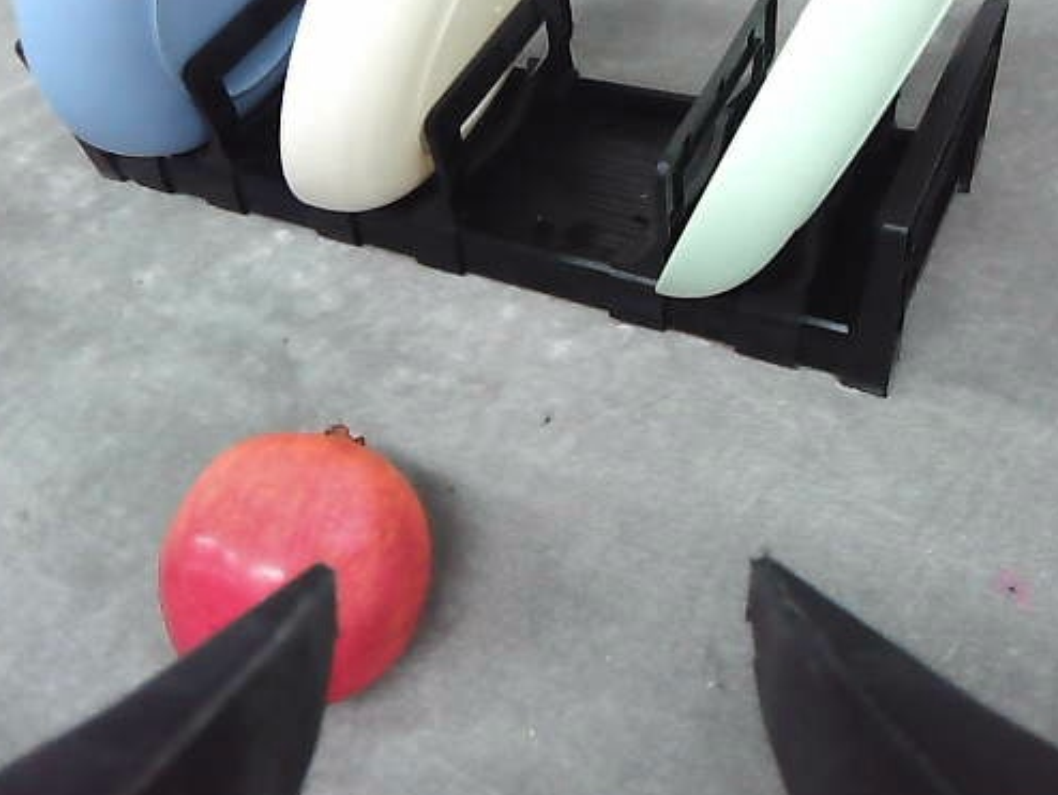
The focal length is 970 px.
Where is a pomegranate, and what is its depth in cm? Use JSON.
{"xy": [290, 502], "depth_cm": 26.7}
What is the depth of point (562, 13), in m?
0.415
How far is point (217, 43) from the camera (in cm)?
41.0
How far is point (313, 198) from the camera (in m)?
0.351
